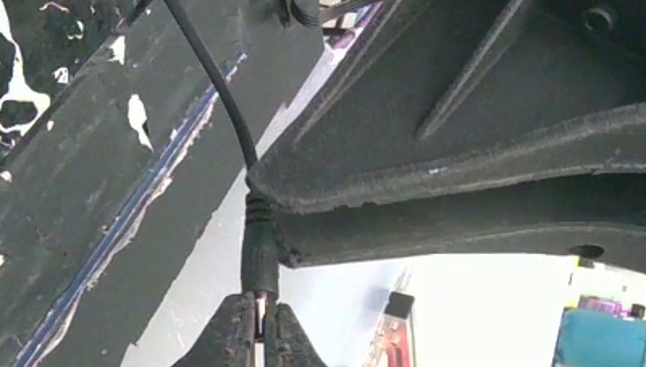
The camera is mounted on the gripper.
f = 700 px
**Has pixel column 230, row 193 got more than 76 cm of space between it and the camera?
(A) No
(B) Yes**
A

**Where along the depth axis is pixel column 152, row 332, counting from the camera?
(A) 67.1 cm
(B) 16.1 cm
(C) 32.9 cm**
C

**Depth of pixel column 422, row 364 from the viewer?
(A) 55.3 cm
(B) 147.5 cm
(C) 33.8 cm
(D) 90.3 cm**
D

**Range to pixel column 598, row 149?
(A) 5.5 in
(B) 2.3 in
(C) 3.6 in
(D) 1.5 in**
A

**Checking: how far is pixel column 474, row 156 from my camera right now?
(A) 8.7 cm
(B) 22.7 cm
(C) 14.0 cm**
C

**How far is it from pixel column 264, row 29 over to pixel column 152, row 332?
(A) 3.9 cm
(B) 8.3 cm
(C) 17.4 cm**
C

